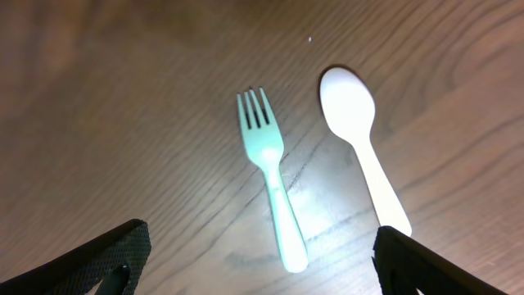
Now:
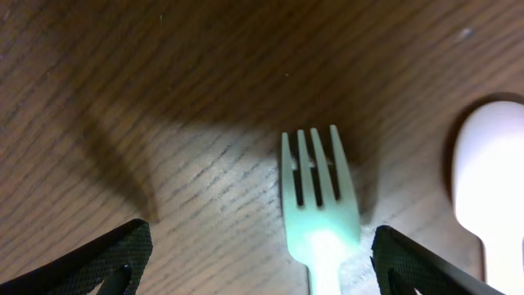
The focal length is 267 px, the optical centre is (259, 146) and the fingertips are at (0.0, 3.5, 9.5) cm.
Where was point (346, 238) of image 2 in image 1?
[277, 145]
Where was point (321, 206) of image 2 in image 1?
[260, 127]
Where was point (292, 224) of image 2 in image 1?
[247, 139]
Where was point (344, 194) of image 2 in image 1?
[270, 121]
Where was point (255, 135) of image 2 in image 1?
[223, 98]
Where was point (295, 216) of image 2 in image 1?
[248, 134]
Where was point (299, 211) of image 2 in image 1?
[249, 132]
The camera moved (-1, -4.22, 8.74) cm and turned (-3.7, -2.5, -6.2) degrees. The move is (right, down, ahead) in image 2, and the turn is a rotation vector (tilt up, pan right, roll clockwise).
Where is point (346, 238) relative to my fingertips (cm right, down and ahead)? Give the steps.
Match in image 1: (277, 145)
Lens distortion: small
Corrected for the turn = (277, 145) rotated by (3.7, 2.5, 6.2) degrees = (290, 130)
Parallax in y = 130 - 238 = -108 px
Pixels from centre = 130 - 146 = -16 px
Depth = (focal length * move down - pixels from centre * move ahead) / parallax = (267 * (-4.22) - (-16) * 8.74) / (-108) = (-1126.74 - (-139.84)) / (-108) = -986.9 / (-108) = 9.1 cm
Right of the camera = (x - centre x) * depth / focal length = (346 - 259) * 9.1 / 267 = 3.0 cm
Down from the camera = (y - centre y) * depth / focal length = (238 - 146) * 9.1 / 267 = 3.1 cm
Offset = (right, down, depth) - fingertips = (3.0, 3.1, 9.1) - (0.0, 3.5, 9.5) = (3.0, -0.4, -0.4) cm
Would closing now pinch that exact spot? maybe
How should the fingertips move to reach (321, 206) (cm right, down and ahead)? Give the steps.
Match in image 1: (260, 127)
Lens distortion: small
Corrected for the turn = (260, 127) rotated by (3.7, 2.5, 6.2) degrees = (275, 110)
Parallax in y = 110 - 206 = -96 px
Pixels from centre = 110 - 146 = -36 px
Depth = (focal length * move down - pixels from centre * move ahead) / parallax = (267 * (-4.22) - (-36) * 8.74) / (-96) = (-1126.74 - (-314.64)) / (-96) = -812.1 / (-96) = 8.5 cm
Right of the camera = (x - centre x) * depth / focal length = (321 - 259) * 8.5 / 267 = 2.0 cm
Down from the camera = (y - centre y) * depth / focal length = (206 - 146) * 8.5 / 267 = 1.9 cm
Offset = (right, down, depth) - fingertips = (2.0, 1.9, 8.5) - (0.0, 3.5, 9.5) = (2.0, -1.6, -1.0) cm
Would closing now pinch that exact spot? no
